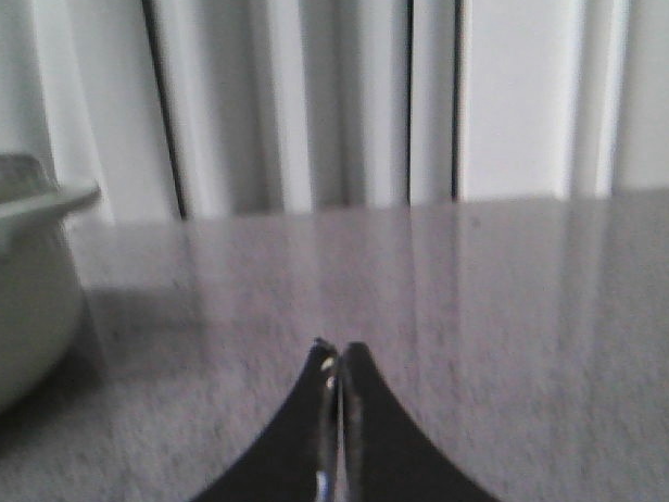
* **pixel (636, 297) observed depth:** 38 centimeters
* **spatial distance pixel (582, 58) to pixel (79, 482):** 63 centimeters
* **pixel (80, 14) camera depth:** 60 centimeters
